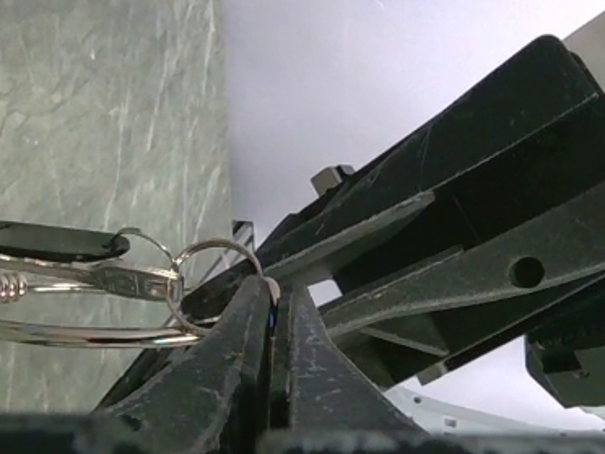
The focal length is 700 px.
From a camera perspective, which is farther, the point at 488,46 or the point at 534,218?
the point at 488,46

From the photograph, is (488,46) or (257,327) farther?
(488,46)

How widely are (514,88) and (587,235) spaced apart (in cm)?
4.3

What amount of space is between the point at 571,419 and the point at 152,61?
573mm

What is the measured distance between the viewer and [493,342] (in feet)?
0.731

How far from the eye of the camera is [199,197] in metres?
0.615

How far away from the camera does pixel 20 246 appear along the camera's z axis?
177 mm

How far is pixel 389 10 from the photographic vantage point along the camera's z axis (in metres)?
0.668

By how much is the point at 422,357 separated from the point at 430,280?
0.048 m

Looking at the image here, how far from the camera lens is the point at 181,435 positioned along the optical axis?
0.238 feet

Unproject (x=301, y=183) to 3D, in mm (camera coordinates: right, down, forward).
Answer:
(-1, -47, 744)

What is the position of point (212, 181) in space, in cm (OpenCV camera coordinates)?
(-8.3, -4.2, 64.7)

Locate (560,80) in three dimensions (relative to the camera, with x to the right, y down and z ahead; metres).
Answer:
(0.069, -0.039, 0.186)

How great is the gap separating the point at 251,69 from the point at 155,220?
0.255 m

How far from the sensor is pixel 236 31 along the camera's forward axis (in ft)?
2.301

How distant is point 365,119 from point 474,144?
0.529 metres

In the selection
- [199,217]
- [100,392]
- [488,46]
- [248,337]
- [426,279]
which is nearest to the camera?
[248,337]

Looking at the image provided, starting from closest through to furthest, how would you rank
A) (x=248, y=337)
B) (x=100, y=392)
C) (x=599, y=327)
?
(x=248, y=337) < (x=599, y=327) < (x=100, y=392)

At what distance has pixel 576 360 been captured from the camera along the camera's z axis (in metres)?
0.303

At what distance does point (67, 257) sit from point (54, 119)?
222mm

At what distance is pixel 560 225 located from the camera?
0.180m

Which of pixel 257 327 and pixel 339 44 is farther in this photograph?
pixel 339 44

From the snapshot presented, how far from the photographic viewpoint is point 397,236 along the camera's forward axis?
7.57 inches
